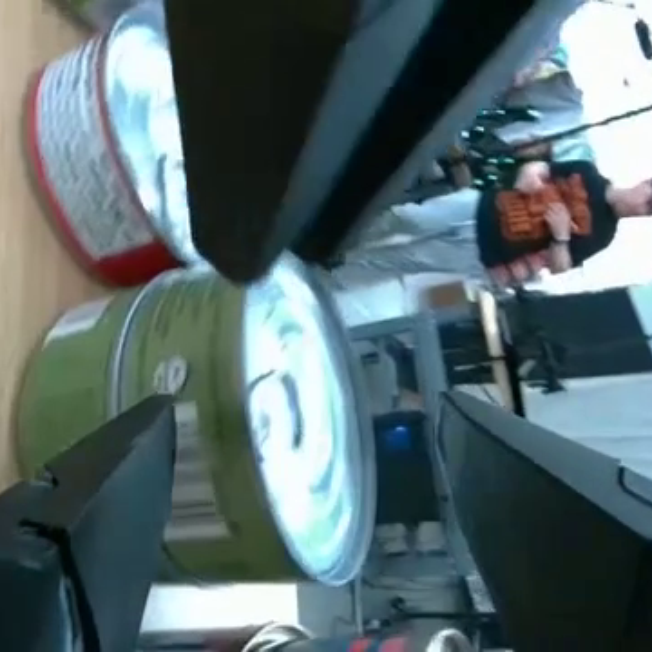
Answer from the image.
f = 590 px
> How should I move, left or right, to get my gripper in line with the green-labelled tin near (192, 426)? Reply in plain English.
Horizontally, the green-labelled tin near (192, 426) is offset from the gripper to the left.
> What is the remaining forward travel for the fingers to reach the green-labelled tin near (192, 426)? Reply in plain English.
The gripper's remaining advance to be level with the green-labelled tin near (192, 426) is 0.008 metres.
